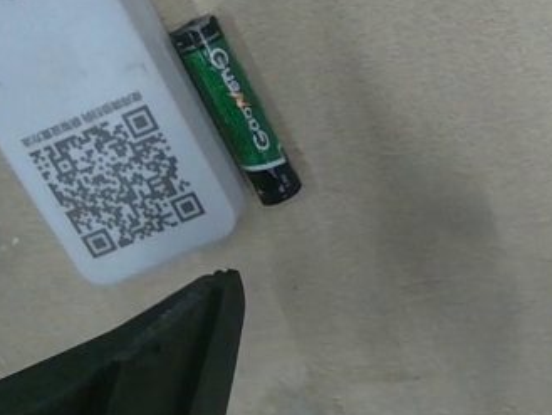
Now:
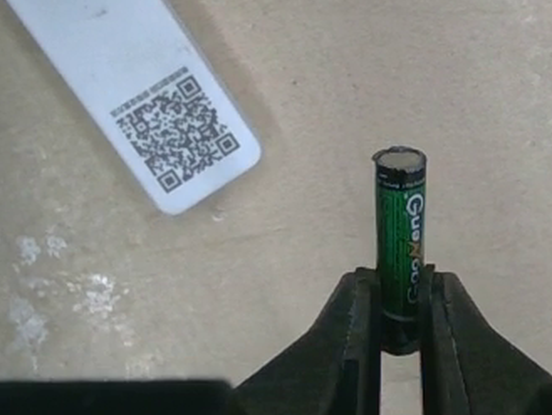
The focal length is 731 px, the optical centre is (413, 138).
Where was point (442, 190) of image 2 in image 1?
[470, 136]
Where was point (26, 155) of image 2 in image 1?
out of view
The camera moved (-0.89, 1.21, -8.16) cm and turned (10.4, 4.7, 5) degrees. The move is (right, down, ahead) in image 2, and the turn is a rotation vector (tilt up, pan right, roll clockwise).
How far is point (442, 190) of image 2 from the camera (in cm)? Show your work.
In image 1: (470, 136)
Lens distortion: small
Corrected for the turn = (470, 136) rotated by (-10.4, -4.7, -5) degrees = (416, 267)
Shift in y = 267 - 190 = 77 px
Pixels from centre = 267 - 138 = 129 px
Depth = (focal length * move down - pixels from centre * move ahead) / shift = (731 * 1.21 - 129 * (-8.16)) / 77 = (884.51 - (-1052.64)) / 77 = 1937.15 / 77 = 25.2 cm
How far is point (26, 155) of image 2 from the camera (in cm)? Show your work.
In image 1: out of view, so can't triangulate
Depth ≈ 22.1 cm
